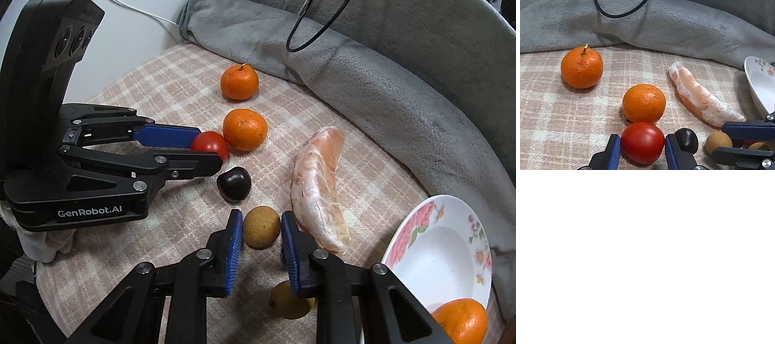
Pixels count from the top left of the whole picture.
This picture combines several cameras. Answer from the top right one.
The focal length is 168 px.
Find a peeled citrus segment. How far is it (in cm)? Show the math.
Location: (703, 98)
Opposite edges: (691, 112), (709, 91)
Size in pixels = √((709 - 691)² + (112 - 91)²) = 28 px
Physical size ≈ 2.8 cm
Depth = focal length · physical size / size in pixels = 168 · 2.8 / 28 = 16.8 cm
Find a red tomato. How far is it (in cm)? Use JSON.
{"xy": [642, 143], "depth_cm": 11.1}
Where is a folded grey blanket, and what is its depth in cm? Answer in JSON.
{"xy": [592, 18], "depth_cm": 17.1}
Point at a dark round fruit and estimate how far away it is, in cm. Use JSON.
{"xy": [686, 140], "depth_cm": 12.6}
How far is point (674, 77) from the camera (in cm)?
18.2
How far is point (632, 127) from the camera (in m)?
0.119
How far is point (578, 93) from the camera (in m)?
0.148
